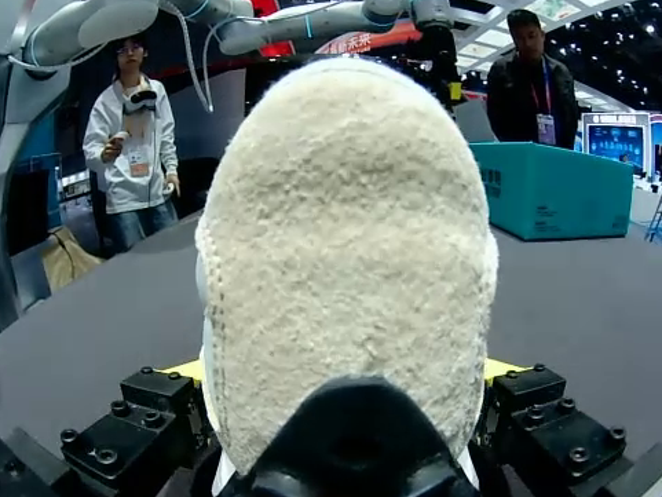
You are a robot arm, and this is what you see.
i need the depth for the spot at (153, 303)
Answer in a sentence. I'd estimate 0.23 metres.
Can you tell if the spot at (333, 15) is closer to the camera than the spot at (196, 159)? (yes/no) yes
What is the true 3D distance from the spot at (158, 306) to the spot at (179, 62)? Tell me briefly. About 3.39 metres.
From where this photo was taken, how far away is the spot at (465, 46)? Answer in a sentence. The camera is 4.04 metres from the spot at (465, 46).
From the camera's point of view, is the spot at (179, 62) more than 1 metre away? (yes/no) yes
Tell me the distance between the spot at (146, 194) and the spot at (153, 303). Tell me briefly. Estimated: 1.26 metres.
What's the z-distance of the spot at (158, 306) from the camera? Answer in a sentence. It's about 0.22 metres away.
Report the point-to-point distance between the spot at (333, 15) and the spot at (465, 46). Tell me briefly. About 5.33 metres.
